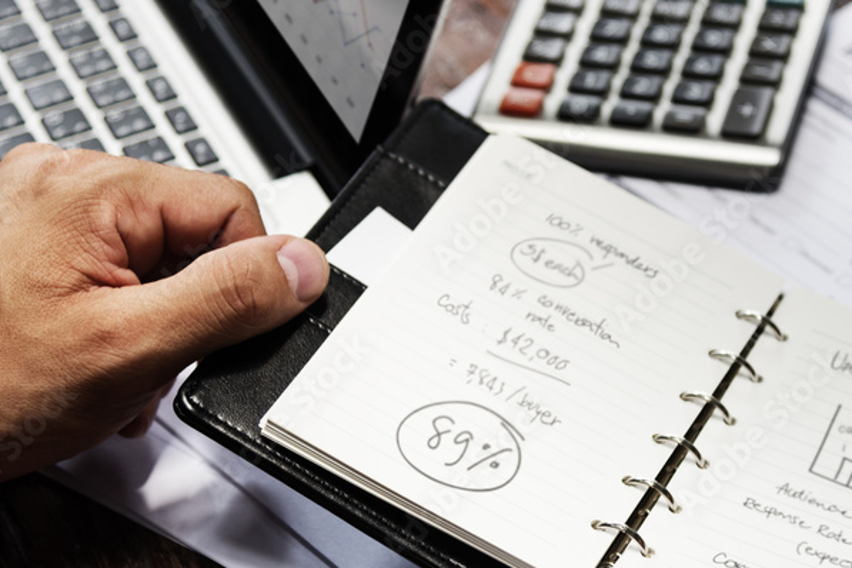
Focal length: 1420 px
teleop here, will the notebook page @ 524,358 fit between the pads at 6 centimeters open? No
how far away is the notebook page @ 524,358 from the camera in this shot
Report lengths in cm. 43.8
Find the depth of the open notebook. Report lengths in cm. 43.6
